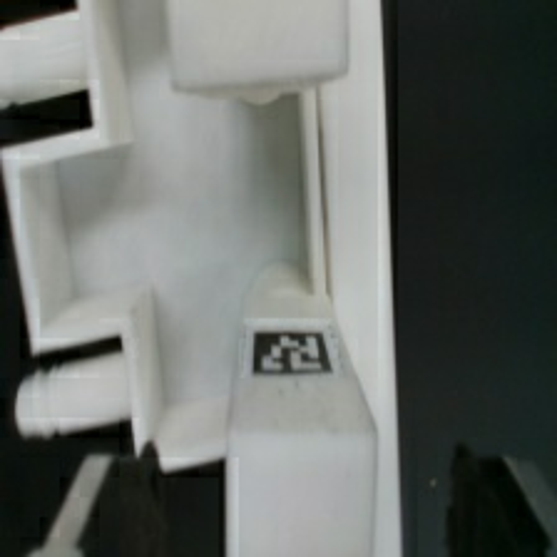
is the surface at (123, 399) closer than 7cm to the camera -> No
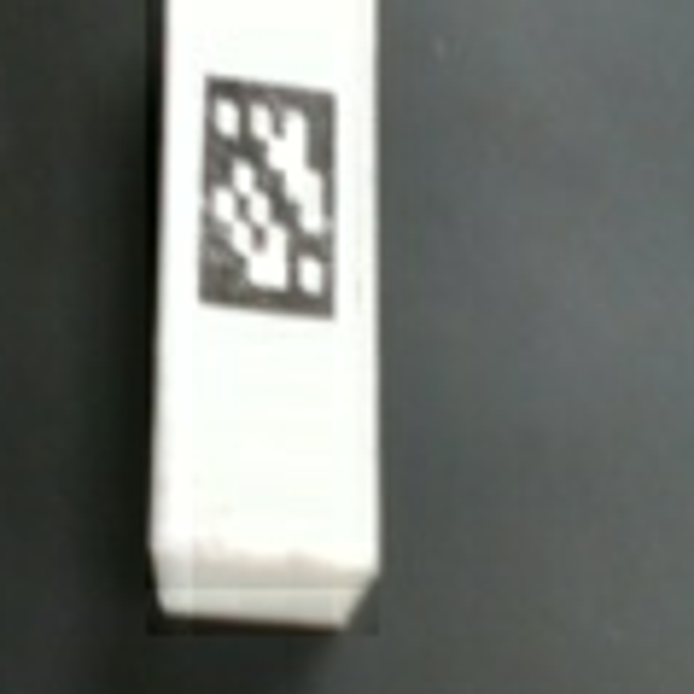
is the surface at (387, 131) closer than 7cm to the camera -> No
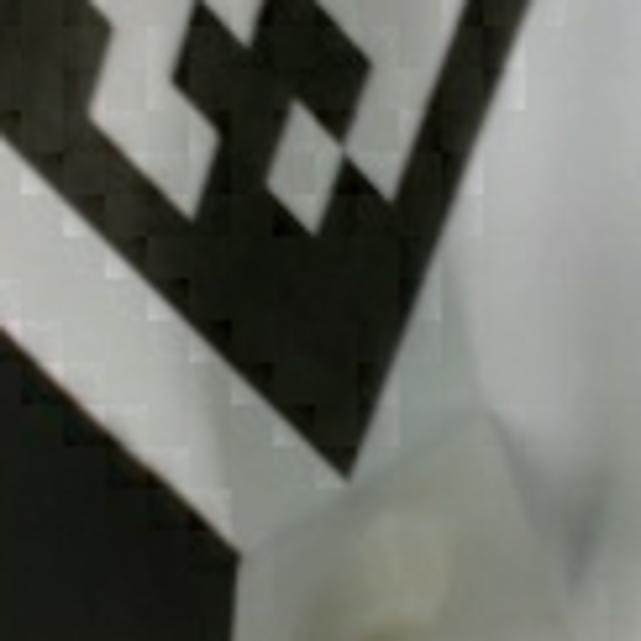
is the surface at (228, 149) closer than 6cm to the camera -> No
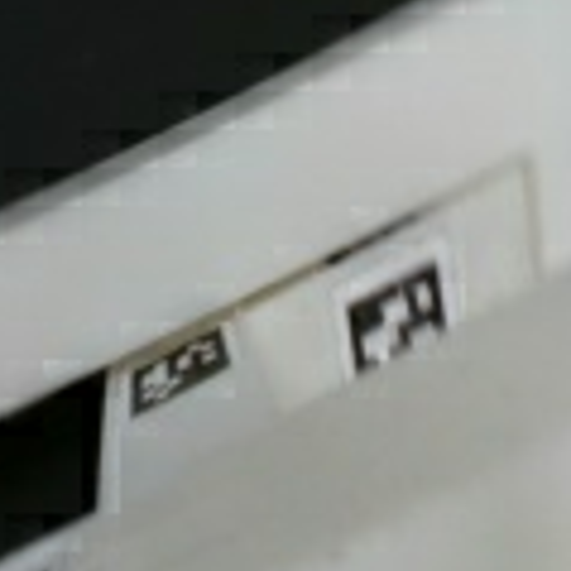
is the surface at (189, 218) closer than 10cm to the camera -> No
